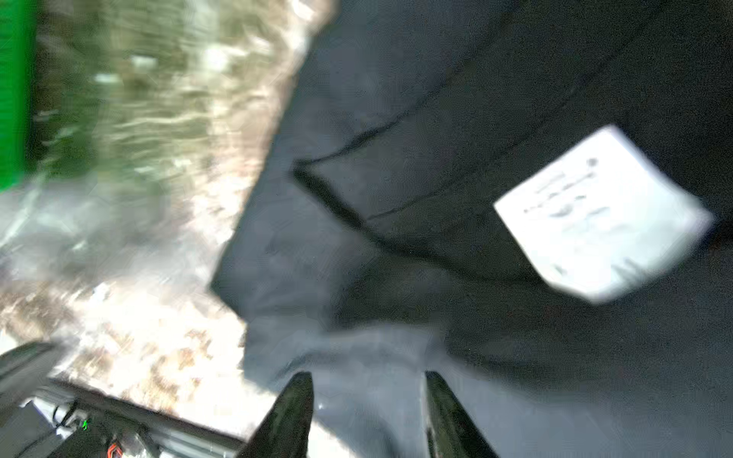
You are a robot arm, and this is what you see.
alignment move for the white marked tag?
2.8 inches to the right / 2.2 inches up
